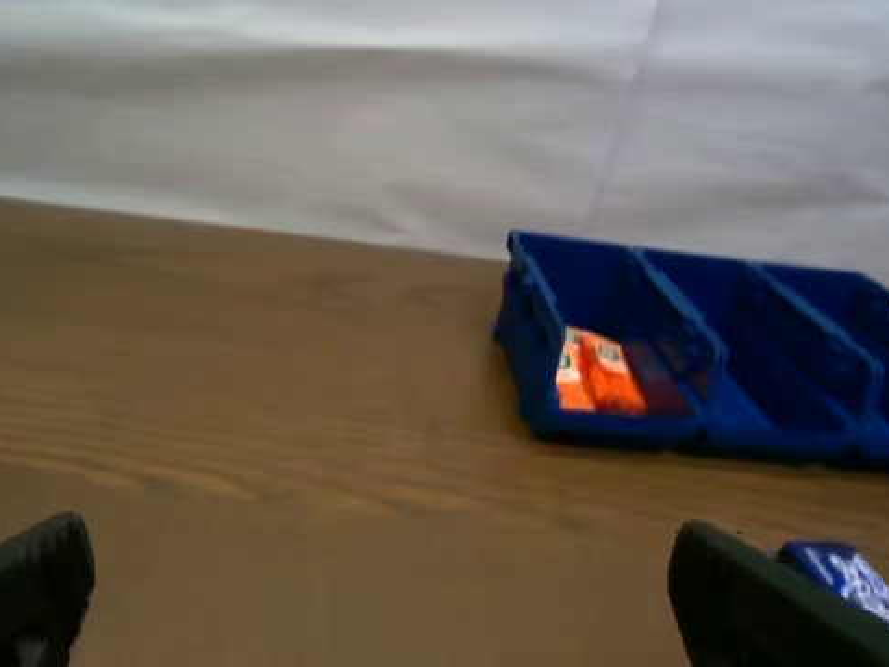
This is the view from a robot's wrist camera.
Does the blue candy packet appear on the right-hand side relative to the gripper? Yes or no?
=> yes
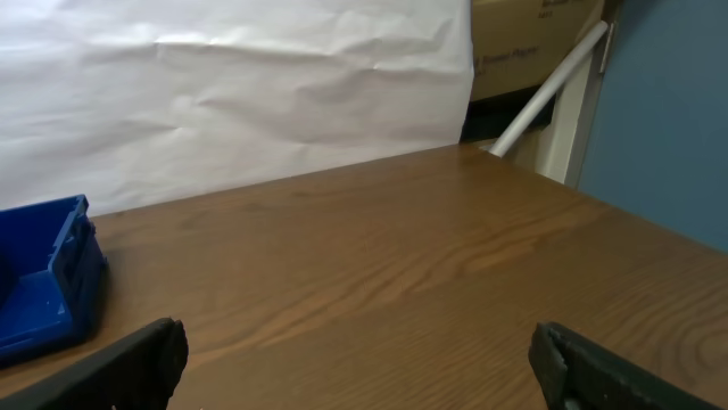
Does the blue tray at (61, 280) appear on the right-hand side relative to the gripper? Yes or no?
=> no
